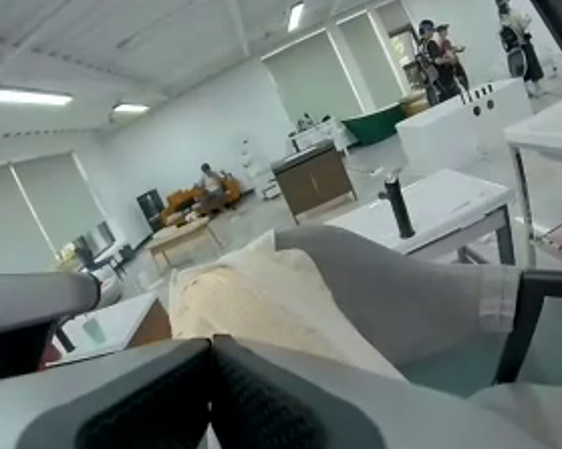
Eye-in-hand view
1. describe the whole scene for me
A tilted wrist-camera view of a bright, white-walled room with several tables, a brown cabinet and an orange sofa at the back. Cream and grey fabric fills the middle of the foreground, with dark gripper parts along the bottom edge. A few people are around the room, some standing at the upper right and one near the sofa.
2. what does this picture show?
A tilted gripper-camera view of cream and grey fabric up close, with a large white room of tables and people behind it.
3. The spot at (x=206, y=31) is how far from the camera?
Approx. 358 cm
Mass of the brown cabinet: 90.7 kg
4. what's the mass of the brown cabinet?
The brown cabinet's mass is 90.7 kg.
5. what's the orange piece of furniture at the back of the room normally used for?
It looks like a sofa, which is normally used for sitting or lounging on.
